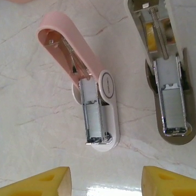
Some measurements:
Query: Which has more distance from the camera: the beige stapler @ (169, 76) or the pink stapler @ (94, 97)?
A. the pink stapler B. the beige stapler
Result: A.
Query: Checking: how far is point (115, 179) from my camera right now?
A. 22 mm B. 179 mm C. 45 mm D. 89 mm
Result: B.
Query: How far from the beige stapler @ (169, 76) is the pink stapler @ (94, 97)?
A. 199 mm B. 59 mm C. 108 mm D. 366 mm
Result: B.
Query: Does point (159, 87) or point (141, 87) sit farther from the camera?
A. point (159, 87) B. point (141, 87)
Result: B.
Query: Looking at this photo, what's the depth of point (187, 79)?
A. 50 mm B. 132 mm C. 215 mm D. 82 mm
Result: B.
Query: Which of these two is further from the camera: point (12, 90), point (96, 156)?
A. point (96, 156) B. point (12, 90)
Result: B.
Query: Along the viewing direction, how far away is point (32, 59)?
A. 226 mm B. 417 mm C. 122 mm
Result: A.
